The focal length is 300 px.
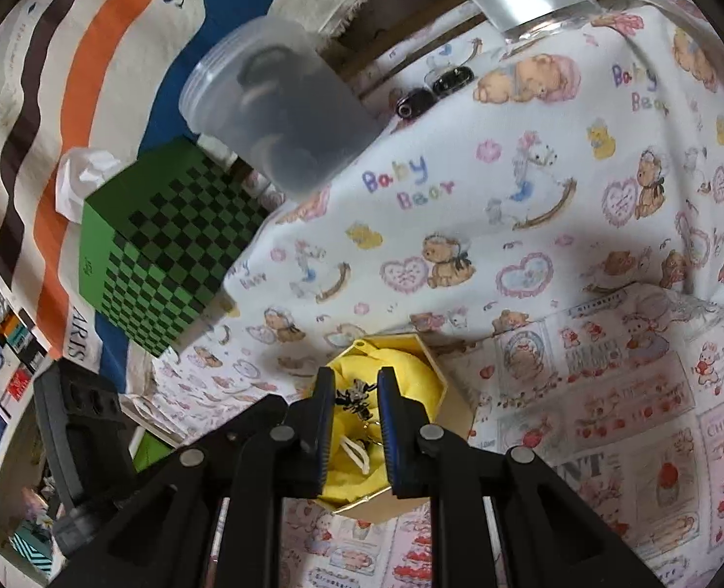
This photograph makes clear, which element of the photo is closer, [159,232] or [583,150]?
[583,150]

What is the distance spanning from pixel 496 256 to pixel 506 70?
0.096m

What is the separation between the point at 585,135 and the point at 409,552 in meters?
0.220

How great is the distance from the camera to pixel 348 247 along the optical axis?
6.44 inches

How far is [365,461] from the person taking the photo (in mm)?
147

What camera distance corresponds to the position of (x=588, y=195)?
104 mm

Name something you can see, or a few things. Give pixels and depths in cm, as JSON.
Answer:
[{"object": "green-and-black checkered box", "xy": [162, 252], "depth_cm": 18.0}, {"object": "yellow cloth", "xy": [414, 377], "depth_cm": 17.2}, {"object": "frosted plastic tub", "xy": [280, 106], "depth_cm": 13.1}]

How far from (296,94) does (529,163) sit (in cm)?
11.9

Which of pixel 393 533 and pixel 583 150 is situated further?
pixel 393 533

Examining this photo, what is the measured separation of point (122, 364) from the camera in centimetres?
35.8

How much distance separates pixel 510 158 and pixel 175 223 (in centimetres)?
22.6

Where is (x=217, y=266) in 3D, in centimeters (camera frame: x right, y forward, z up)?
(-11.3, 21.5, 2.2)

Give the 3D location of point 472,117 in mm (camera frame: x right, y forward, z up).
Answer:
(45, 100, 71)

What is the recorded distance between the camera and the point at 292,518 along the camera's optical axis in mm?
183

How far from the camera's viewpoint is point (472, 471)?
6.3 centimetres

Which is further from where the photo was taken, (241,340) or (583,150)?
(241,340)

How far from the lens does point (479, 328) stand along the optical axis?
0.189 metres

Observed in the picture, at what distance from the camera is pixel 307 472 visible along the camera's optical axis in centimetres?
6.8
